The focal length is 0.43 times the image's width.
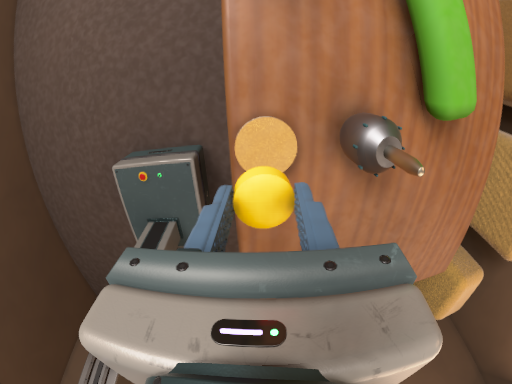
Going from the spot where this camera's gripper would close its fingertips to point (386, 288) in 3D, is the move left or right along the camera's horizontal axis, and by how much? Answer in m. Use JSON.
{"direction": "right", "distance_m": 0.034}

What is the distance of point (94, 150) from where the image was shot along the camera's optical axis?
1.121 m

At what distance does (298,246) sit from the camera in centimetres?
51.0

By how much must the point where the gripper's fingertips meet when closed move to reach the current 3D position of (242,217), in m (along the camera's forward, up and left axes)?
(-0.007, -0.016, 0.016)

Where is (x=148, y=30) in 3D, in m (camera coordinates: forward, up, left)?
(0.845, 0.848, 0.564)

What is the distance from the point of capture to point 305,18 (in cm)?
29.0

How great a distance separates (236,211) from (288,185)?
0.041 meters

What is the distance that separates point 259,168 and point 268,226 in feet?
0.142

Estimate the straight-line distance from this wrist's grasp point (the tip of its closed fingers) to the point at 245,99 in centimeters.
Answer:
25.2

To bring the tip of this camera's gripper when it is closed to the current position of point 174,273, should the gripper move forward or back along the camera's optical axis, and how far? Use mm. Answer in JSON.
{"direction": "back", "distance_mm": 95}

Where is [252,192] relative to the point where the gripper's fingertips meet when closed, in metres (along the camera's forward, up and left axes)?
(-0.017, 0.002, 0.008)

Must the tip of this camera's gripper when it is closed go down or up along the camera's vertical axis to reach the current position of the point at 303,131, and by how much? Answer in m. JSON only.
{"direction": "up", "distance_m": 0.113}

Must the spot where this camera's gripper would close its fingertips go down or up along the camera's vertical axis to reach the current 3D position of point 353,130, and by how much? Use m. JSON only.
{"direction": "up", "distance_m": 0.104}

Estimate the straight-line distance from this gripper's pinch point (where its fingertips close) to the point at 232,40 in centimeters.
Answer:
29.6

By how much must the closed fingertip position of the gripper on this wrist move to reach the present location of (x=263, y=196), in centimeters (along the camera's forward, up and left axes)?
(-1.6, 0.0, 0.1)

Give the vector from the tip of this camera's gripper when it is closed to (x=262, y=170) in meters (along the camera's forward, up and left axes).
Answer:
(-0.014, 0.017, 0.001)

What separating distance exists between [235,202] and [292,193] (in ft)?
0.131

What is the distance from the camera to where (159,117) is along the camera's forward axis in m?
1.075

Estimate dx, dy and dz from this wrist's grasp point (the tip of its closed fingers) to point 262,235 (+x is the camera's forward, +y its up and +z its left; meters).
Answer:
(0.325, -0.095, -0.009)

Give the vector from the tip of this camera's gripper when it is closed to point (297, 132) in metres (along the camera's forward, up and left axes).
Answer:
(0.223, 0.111, -0.069)
